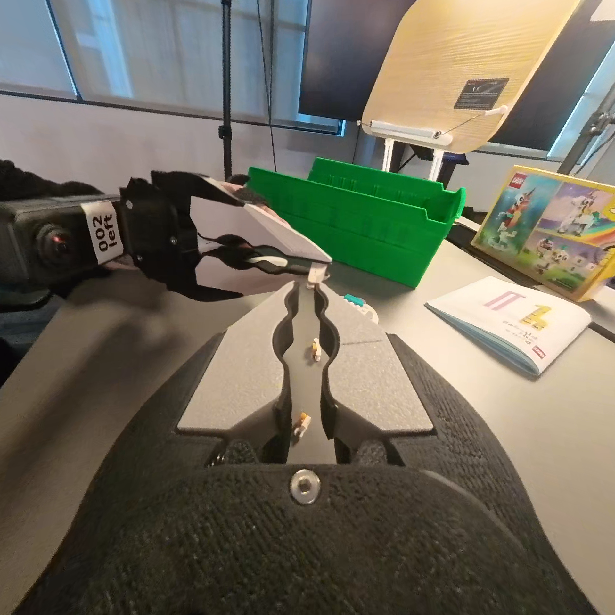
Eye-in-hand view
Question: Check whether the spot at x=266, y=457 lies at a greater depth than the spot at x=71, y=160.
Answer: Nope.

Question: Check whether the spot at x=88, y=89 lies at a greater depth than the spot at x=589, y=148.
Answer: Nope.

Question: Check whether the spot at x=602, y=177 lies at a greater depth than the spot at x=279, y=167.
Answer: Yep.

